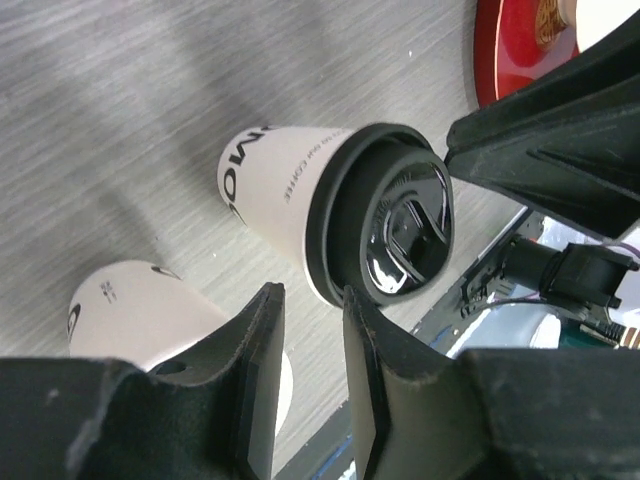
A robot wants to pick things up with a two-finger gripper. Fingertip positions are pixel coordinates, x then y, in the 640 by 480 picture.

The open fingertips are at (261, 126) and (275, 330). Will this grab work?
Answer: No

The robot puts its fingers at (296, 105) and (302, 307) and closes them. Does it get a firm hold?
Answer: No

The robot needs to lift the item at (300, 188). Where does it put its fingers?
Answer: [[350, 288], [377, 106]]

